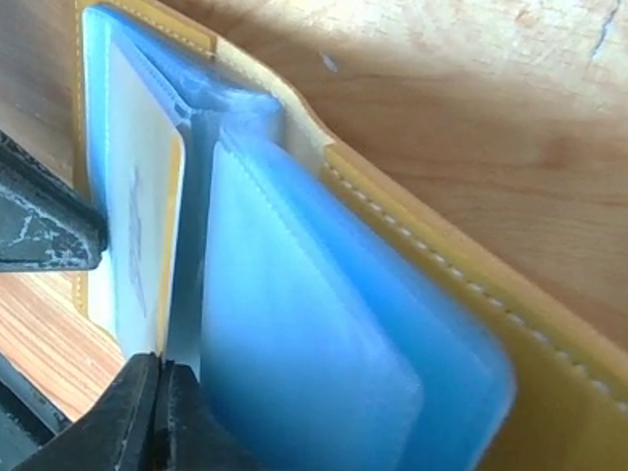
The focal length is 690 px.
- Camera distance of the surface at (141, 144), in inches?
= 5.4
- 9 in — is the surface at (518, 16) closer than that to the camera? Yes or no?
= Yes
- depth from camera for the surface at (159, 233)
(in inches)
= 5.3
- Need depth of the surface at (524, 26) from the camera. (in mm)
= 109
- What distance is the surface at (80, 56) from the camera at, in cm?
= 16.6
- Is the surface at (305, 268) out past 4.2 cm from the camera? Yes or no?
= Yes
